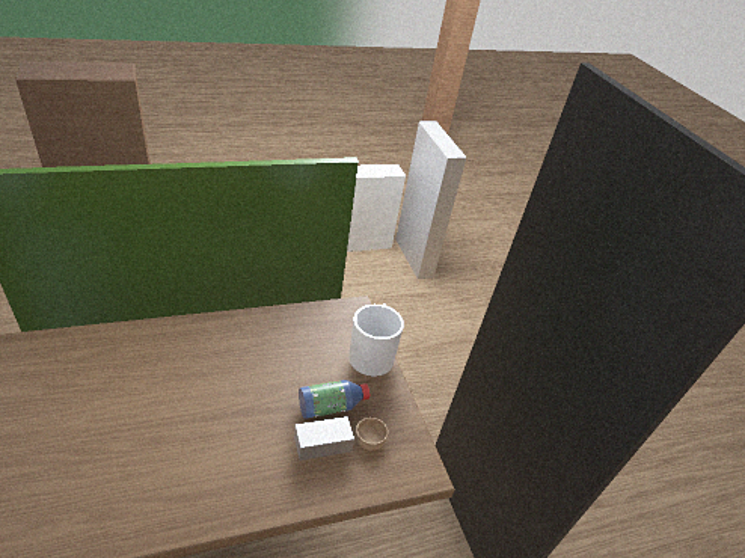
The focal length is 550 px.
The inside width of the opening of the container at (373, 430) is 0.053 meters.
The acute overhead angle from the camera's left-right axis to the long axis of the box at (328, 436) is 17 deg.
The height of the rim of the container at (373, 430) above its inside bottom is 0.019 meters.
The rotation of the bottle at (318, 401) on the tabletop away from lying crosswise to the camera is 19 deg.
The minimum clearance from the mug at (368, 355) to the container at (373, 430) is 0.120 meters.
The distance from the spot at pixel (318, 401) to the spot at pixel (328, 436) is 0.070 meters.
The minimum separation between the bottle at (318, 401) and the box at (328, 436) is 0.024 meters.
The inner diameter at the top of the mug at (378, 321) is 0.088 meters.
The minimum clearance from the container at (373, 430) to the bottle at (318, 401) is 0.030 meters.
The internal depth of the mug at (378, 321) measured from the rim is 0.101 meters.
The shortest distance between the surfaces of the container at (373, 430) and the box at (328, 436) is 0.012 meters.
